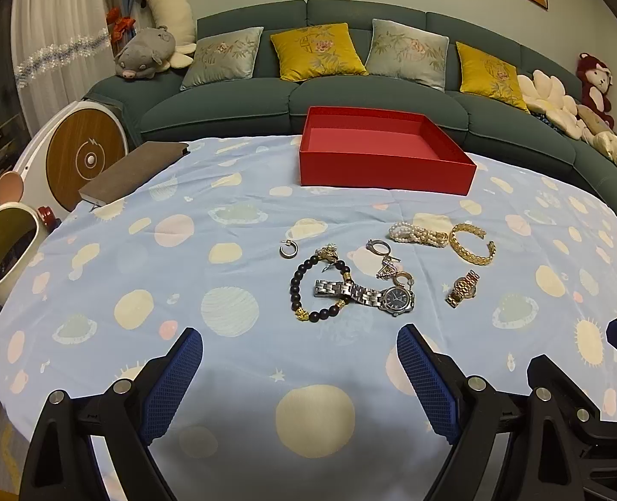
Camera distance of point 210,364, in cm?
approximately 17.5 cm
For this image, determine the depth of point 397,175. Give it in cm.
approximately 31.9 cm
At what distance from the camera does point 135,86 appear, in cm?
approximately 88.9 cm
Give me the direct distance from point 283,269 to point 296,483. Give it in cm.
approximately 17.7 cm
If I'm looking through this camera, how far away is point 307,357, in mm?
approximately 181 mm
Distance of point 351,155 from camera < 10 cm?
nope
